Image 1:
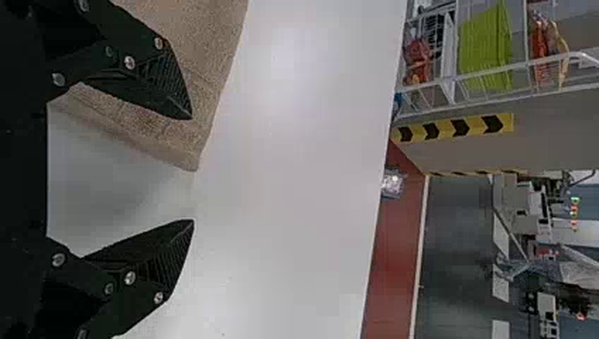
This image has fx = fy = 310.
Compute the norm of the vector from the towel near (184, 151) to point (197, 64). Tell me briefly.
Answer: Straight line: 6.6 cm.
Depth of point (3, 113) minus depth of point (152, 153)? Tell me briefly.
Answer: Just about -11.2 cm.
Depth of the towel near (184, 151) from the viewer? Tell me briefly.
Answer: Maybe 22.3 cm.
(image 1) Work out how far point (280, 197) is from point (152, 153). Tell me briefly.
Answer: Roughly 12.8 cm in a straight line.
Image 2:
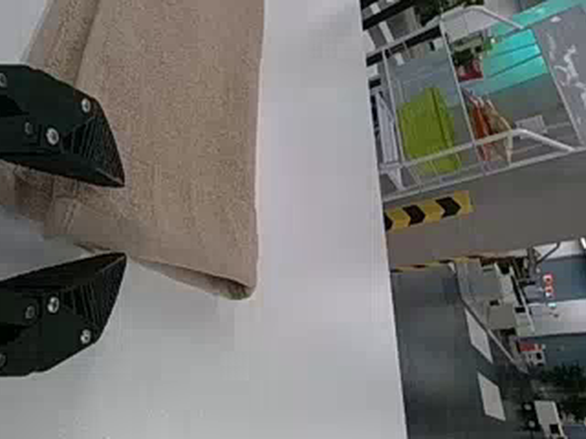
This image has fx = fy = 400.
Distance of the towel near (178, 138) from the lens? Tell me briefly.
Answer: 26.4 cm.
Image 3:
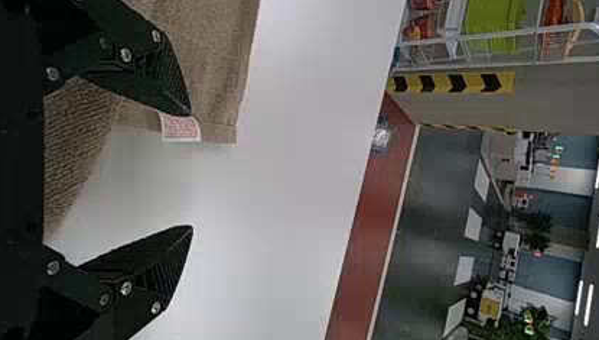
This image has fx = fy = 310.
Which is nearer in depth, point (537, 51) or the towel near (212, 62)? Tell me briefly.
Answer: The towel near (212, 62), I think.
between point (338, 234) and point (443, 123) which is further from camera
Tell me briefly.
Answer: Point (443, 123), I'd say.
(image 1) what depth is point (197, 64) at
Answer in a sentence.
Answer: Point (197, 64) sits about 22.8 cm away.
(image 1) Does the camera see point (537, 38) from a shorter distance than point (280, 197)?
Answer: nope
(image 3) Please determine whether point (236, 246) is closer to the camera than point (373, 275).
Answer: yep
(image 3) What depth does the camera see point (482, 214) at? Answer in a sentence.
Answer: It's about 727.3 cm away.
